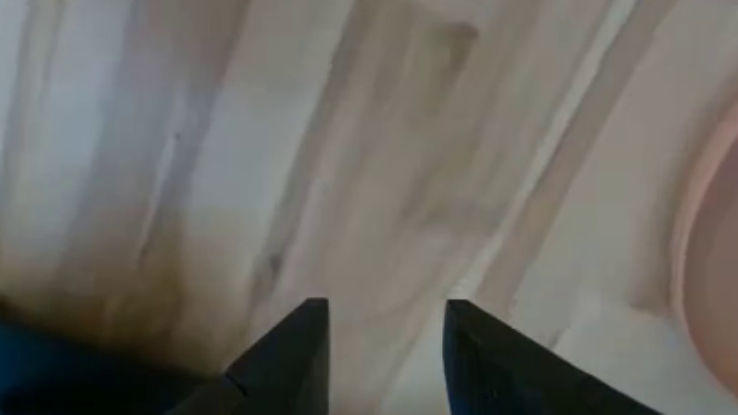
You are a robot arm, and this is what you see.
Question: Which object has the greater depth, the point at (305,392) or the point at (28,355)?
Answer: The point at (28,355)

Question: What is the direct line distance between the point at (28,355) and the point at (305,392)? Report lengths in mm. No need to be exact. Spell it out.
Answer: One hundred ninety-three millimetres

Question: Give me the range from the camera to the point at (678,37). Report lengths in mm. No need to be exact. Spell it out.
Answer: Two hundred fourteen millimetres

Question: I'd like to know the distance between the point at (562,63) and the point at (678,37). Report lengths in mm. No need to be exact. Spell it out.
Answer: Forty-one millimetres

